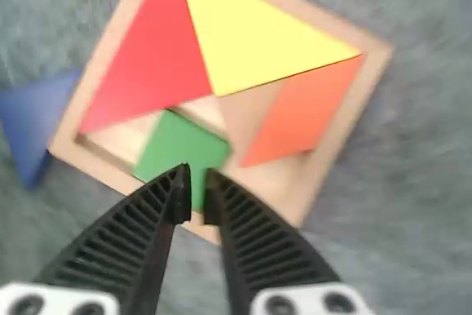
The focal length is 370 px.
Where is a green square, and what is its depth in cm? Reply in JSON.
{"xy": [179, 141], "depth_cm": 18.5}
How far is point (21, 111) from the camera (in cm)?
18.9
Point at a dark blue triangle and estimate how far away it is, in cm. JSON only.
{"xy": [30, 110], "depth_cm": 18.9}
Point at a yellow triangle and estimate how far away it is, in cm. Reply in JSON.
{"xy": [253, 43], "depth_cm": 17.9}
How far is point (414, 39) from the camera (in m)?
0.175
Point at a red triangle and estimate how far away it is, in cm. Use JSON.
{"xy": [156, 73], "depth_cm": 18.5}
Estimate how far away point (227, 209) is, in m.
0.109
